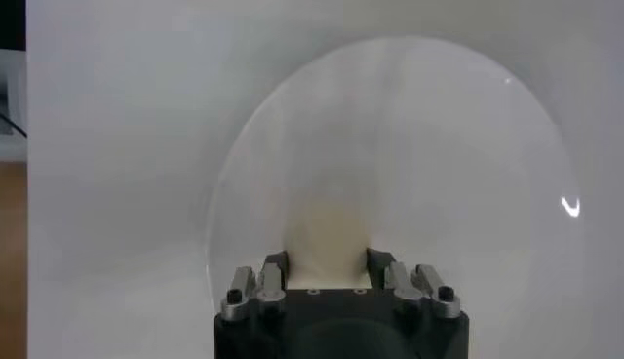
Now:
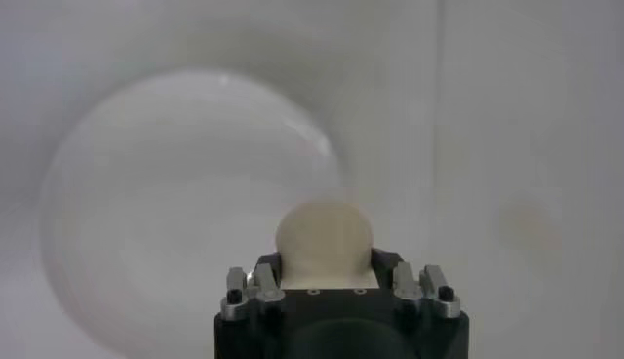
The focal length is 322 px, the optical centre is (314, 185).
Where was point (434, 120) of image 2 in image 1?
out of view
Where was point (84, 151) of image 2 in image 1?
[258, 149]
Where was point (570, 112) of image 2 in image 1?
out of view
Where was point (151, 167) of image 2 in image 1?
[330, 169]
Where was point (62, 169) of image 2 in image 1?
[234, 172]
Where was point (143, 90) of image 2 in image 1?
[332, 63]
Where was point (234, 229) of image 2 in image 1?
[426, 254]
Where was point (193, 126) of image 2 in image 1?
[382, 113]
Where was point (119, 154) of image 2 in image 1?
[295, 152]
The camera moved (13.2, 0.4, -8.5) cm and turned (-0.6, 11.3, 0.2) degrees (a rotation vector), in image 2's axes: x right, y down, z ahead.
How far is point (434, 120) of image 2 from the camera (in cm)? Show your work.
In image 1: out of view, so can't triangulate
Estimated depth ≈ 47.9 cm
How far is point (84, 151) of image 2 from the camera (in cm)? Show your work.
In image 1: (258, 149)
Lens distortion: small
Corrected for the turn = (258, 149) rotated by (0.6, -11.3, -0.2) degrees = (189, 144)
Shift in x = 189 - 84 = 105 px
Pixels from centre = 189 - 314 = -125 px
Depth = (focal length * move right - pixels from centre * move ahead) / shift = (322 * 13.2 - (-125) * (-8.5)) / 105 = (4250.4 - 1062.5) / 105 = 3187.9 / 105 = 30.4 cm
